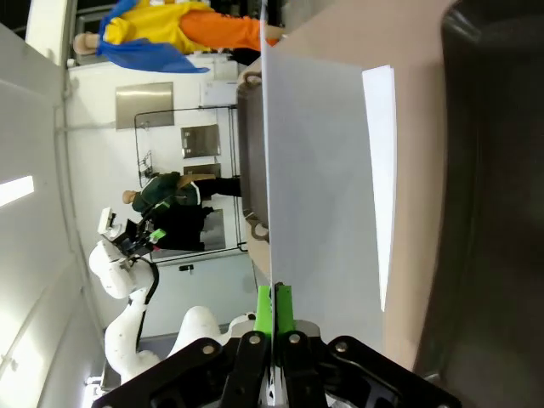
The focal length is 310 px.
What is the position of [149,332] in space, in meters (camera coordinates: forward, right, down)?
(4.576, -2.066, 1.997)

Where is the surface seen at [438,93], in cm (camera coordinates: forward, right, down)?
(24.3, 15.4, -11.2)

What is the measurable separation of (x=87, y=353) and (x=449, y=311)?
4771mm

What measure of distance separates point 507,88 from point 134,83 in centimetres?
458.2

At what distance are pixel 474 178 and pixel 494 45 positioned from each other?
113mm

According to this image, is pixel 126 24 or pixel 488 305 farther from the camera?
pixel 126 24

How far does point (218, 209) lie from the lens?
467.9 centimetres

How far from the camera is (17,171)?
231.8cm

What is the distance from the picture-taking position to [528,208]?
0.171 metres

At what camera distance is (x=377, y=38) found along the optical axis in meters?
0.304

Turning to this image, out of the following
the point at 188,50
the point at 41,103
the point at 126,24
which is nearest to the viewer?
the point at 126,24

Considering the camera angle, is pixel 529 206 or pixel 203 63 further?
pixel 203 63

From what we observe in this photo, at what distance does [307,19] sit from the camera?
6.861 ft

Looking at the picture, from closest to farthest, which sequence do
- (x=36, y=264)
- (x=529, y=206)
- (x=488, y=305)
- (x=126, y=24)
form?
(x=529, y=206), (x=488, y=305), (x=126, y=24), (x=36, y=264)

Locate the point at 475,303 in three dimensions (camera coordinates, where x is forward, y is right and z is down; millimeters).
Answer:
(224, 180, 80)

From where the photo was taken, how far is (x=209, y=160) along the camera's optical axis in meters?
4.495

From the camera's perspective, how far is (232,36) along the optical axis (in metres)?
1.810

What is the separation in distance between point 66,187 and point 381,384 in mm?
4650

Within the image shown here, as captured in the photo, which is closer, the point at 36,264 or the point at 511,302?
the point at 511,302

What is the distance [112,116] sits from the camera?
3820 millimetres

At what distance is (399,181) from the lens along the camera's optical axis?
31.9cm

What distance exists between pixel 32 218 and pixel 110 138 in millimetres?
1696

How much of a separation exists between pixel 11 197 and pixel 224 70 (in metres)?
3.342
